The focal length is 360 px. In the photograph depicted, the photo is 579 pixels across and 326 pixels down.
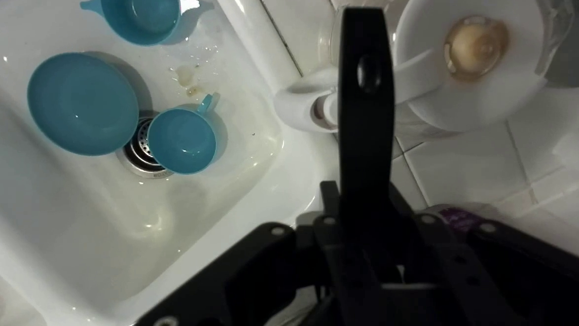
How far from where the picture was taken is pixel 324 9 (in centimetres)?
34.0

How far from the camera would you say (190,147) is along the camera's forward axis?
1.831 ft

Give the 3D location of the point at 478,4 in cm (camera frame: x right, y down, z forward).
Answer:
(11.1, -9.3, 21.1)

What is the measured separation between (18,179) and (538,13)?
1.917ft

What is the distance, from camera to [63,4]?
0.490 metres

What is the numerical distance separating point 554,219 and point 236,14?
40.0 cm

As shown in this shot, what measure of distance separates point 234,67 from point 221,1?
0.206m

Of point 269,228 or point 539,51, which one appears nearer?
point 269,228

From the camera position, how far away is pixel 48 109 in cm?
52.0

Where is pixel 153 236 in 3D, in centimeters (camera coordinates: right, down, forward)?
(-22.9, 12.5, 61.2)

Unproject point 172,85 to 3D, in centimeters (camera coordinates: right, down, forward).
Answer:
(-17.7, -11.8, 55.0)

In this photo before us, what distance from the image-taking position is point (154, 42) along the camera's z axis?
0.467 metres

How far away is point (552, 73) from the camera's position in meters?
0.344

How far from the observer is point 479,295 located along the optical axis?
0.270ft

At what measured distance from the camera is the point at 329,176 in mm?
398

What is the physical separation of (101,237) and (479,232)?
0.574m

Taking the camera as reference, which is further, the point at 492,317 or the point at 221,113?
the point at 221,113

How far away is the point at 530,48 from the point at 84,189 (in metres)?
0.604

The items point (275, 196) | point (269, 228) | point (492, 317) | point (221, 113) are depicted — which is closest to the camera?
point (492, 317)

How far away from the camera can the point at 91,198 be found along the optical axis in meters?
0.584

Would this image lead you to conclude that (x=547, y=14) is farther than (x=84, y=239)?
No

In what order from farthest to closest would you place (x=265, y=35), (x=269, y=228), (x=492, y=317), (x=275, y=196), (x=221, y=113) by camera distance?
(x=221, y=113) > (x=275, y=196) > (x=265, y=35) > (x=269, y=228) > (x=492, y=317)

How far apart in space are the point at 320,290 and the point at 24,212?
1.644ft
